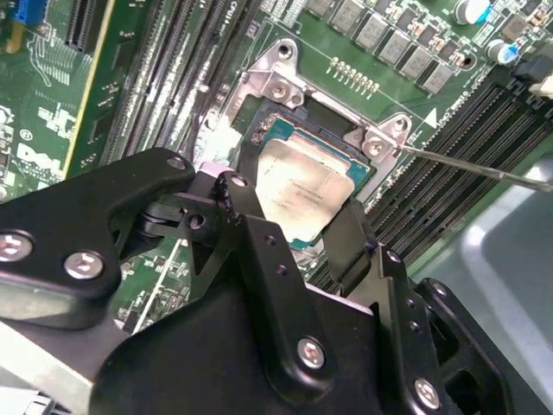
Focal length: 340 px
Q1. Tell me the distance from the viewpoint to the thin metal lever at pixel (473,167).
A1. It's 0.105 meters away.

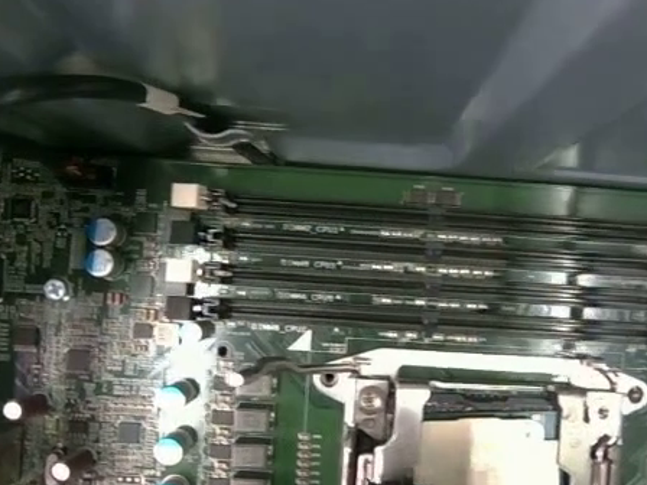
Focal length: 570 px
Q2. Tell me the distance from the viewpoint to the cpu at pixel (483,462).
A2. It's 0.160 meters away.

